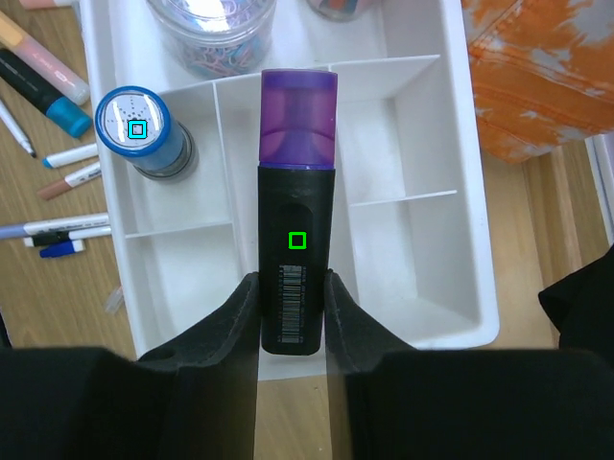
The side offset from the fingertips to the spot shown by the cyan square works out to 5.9 centimeters left.
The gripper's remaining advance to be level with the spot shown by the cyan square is 4.1 centimeters.
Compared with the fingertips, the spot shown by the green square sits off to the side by 0.2 centimeters right.
